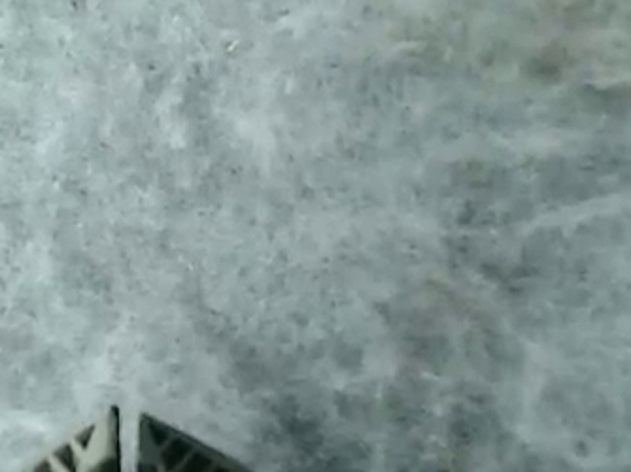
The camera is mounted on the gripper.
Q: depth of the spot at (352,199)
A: 15.1 cm, roughly.
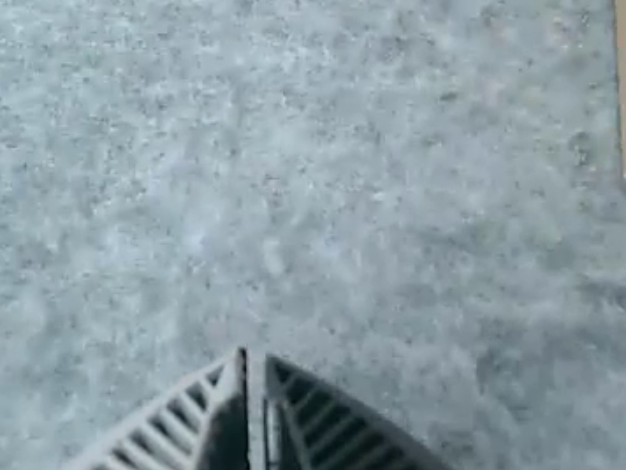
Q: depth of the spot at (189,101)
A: 21.4 cm, roughly.
